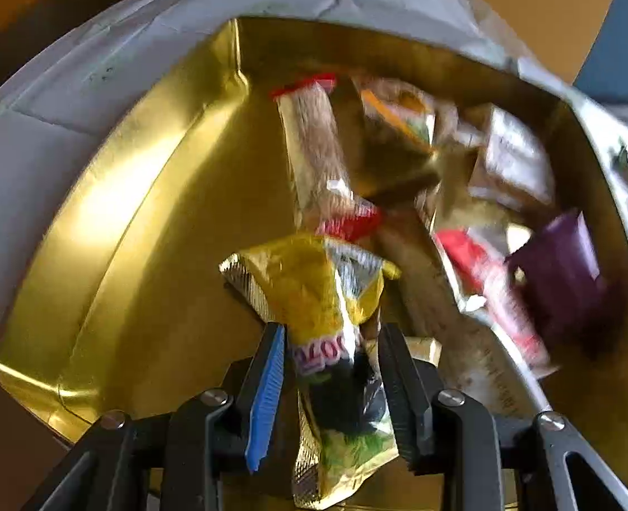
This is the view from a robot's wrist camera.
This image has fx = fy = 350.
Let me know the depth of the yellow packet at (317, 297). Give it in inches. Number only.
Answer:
4.9
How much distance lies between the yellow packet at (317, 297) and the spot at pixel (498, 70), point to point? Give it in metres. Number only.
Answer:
0.217
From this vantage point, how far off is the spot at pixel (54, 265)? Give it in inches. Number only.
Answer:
4.6
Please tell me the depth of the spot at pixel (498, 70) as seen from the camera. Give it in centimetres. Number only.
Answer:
20.2
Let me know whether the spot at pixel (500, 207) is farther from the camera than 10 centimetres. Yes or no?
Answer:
yes
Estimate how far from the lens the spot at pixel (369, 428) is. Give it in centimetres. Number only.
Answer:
10.2
